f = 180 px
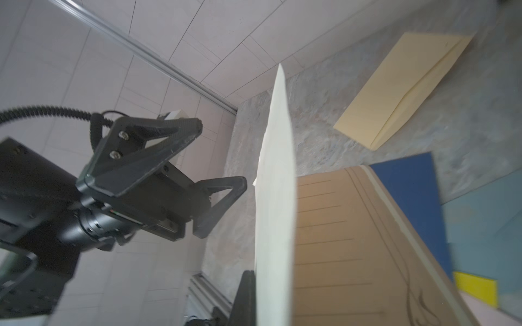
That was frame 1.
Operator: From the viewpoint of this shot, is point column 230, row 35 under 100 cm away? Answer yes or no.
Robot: yes
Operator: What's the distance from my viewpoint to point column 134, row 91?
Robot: 66.8 cm
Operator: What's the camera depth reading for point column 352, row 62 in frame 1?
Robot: 47.2 cm
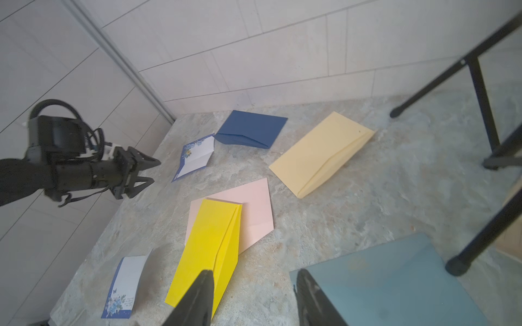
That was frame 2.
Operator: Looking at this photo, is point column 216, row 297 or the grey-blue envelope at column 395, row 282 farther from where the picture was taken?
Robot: point column 216, row 297
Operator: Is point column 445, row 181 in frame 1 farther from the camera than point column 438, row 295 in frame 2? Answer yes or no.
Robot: yes
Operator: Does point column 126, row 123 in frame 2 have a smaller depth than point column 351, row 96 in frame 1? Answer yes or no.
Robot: no
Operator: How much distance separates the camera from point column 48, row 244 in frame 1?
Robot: 19.4 cm
